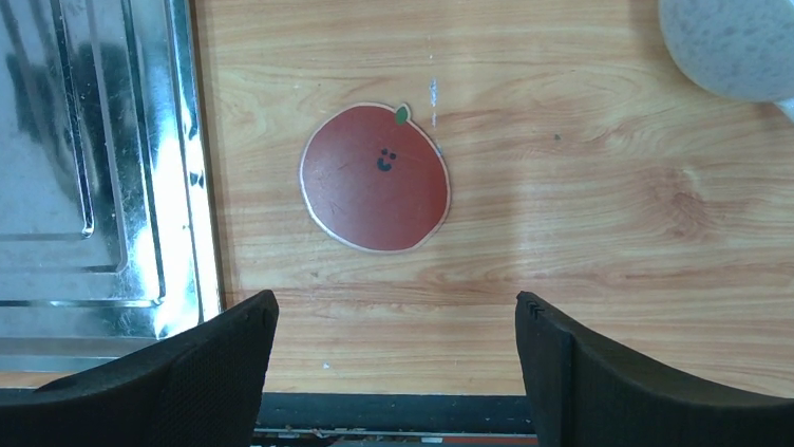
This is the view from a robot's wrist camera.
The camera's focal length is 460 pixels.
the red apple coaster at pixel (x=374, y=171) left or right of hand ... Left.
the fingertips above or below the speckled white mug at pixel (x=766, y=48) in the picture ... Below.
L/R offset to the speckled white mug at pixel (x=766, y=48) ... Right: 134 mm.
